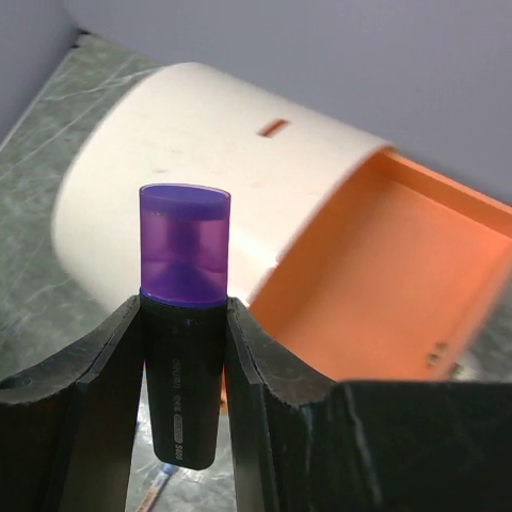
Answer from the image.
The cream drum-shaped cabinet located at (171, 149) has a depth from the camera of 267 mm.
A grasp on the translucent purple cap located at (186, 251) requires a jaw opening of about 26 mm.
Measured from the camera, the translucent purple cap located at (186, 251) is 118 mm away.
